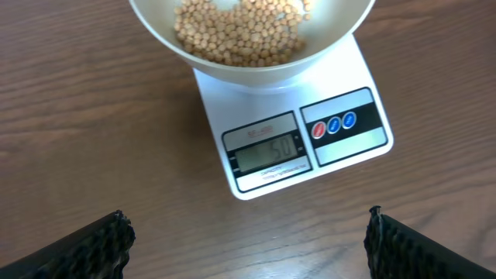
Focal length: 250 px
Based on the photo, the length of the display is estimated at 0.05 m.
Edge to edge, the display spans 0.02 m.
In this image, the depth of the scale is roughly 0.22 m.
